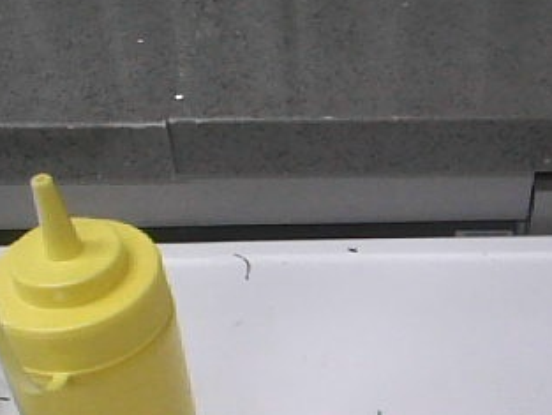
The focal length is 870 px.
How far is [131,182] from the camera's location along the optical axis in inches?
21.48

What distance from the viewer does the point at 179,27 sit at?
24.70 inches

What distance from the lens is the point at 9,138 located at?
53.2cm

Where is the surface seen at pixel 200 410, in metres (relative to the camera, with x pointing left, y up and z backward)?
(0.040, -0.108, -0.461)

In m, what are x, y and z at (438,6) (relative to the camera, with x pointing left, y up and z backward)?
(-0.118, 0.146, -0.633)

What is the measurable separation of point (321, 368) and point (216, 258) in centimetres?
12.0

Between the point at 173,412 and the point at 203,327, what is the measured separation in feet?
0.612

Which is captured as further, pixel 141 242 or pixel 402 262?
pixel 402 262

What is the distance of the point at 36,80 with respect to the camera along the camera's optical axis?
571mm

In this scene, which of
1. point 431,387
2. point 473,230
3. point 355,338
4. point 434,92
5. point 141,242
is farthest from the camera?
point 473,230

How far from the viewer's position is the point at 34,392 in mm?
294

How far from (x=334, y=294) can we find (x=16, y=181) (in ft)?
0.676

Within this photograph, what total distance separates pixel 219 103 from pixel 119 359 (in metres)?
0.267

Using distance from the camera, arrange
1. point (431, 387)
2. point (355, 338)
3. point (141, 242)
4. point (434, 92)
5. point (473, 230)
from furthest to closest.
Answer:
point (473, 230)
point (434, 92)
point (355, 338)
point (431, 387)
point (141, 242)

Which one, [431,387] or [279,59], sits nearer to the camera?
[431,387]

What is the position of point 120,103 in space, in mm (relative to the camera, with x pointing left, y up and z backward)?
(94, 63, -541)

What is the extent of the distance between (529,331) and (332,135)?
0.532 feet

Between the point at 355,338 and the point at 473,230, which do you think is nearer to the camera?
the point at 355,338

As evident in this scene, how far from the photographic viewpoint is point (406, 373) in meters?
0.470

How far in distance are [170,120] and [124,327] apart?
0.250 m

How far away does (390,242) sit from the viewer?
565 mm

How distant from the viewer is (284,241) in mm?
577

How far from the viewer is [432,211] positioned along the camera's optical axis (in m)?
0.562
